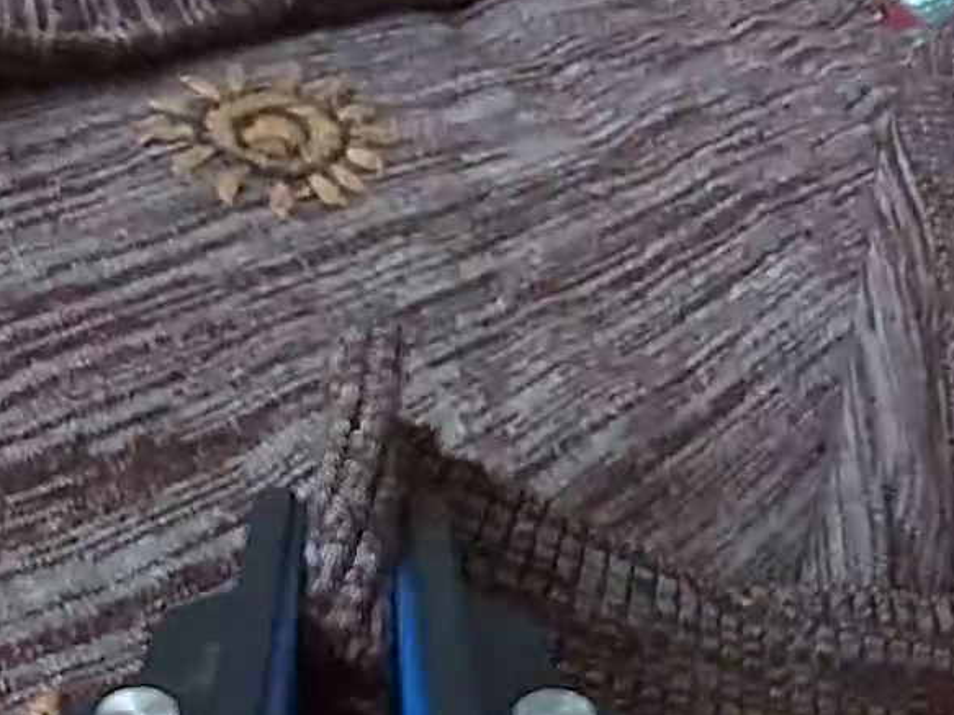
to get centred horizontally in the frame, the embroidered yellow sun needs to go right.
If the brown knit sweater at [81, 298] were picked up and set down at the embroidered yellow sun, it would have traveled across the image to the right.
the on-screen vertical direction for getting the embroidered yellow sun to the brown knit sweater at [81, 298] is down
